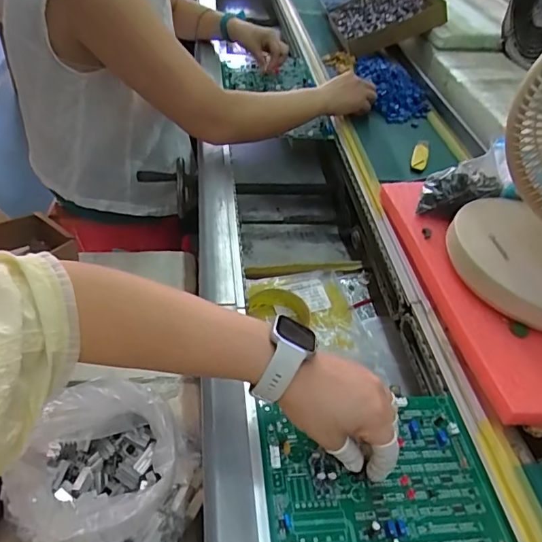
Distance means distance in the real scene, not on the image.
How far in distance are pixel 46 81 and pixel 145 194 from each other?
0.26 metres

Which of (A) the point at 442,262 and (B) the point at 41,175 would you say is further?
(B) the point at 41,175

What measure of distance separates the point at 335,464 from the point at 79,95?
25.70 inches

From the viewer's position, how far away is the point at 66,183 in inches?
33.15

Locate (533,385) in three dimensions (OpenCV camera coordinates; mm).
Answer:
(236, 103, 447)

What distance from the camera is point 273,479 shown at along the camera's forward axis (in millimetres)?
402

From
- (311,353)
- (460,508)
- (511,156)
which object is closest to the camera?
(311,353)

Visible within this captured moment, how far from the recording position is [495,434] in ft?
1.44

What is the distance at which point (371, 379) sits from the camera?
0.38 m

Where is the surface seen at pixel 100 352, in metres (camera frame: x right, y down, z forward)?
(-0.132, 0.063, 0.368)

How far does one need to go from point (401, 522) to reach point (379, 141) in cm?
62.1

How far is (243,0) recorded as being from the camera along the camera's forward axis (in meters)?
1.57

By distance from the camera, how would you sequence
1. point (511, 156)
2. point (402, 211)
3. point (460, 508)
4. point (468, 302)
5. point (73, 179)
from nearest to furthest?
point (460, 508)
point (511, 156)
point (468, 302)
point (402, 211)
point (73, 179)

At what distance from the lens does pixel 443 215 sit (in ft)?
1.98

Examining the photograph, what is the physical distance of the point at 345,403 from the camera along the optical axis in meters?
0.36

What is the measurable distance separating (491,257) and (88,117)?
648 mm

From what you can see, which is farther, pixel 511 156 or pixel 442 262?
pixel 442 262

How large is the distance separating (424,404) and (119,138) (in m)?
0.67

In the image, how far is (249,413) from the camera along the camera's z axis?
17.06 inches

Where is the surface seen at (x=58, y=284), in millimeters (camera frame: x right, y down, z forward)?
(-154, 10, 342)

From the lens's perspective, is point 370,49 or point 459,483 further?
point 370,49

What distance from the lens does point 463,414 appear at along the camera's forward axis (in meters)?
0.46

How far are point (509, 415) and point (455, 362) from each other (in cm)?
8.6
